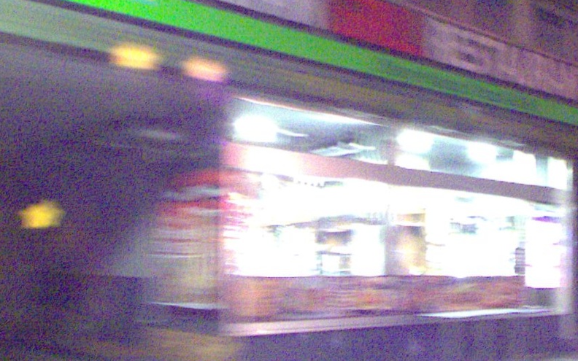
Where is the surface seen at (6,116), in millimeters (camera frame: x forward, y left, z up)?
(9776, 3636, 773)

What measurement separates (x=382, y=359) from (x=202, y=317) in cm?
237

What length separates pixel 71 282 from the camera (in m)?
11.8

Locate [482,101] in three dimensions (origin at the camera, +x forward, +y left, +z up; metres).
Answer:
(10.51, -2.82, 1.10)

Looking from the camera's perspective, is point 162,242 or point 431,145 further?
point 431,145

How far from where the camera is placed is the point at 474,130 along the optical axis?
34.0ft

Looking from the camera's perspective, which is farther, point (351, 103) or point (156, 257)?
point (156, 257)

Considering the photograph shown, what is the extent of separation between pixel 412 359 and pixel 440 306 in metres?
0.90

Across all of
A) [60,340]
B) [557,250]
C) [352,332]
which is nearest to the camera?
[352,332]

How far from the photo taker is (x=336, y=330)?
8628 millimetres

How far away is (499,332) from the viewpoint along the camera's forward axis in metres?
10.5

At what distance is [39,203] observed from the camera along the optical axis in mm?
13222

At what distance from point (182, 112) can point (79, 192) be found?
3361 mm

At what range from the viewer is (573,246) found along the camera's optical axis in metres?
13.5

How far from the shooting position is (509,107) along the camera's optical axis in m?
10.9

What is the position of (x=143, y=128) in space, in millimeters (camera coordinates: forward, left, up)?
(9287, 1796, 608)

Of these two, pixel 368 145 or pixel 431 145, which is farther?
pixel 431 145

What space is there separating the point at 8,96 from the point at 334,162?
3.83 m

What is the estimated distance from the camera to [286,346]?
8.15 m

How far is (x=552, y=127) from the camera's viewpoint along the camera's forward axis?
11.2 meters

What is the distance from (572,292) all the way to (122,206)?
8.52 meters

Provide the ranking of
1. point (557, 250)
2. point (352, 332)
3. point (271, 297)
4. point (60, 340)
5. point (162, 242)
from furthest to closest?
1. point (557, 250)
2. point (60, 340)
3. point (162, 242)
4. point (352, 332)
5. point (271, 297)

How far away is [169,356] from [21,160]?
213 inches
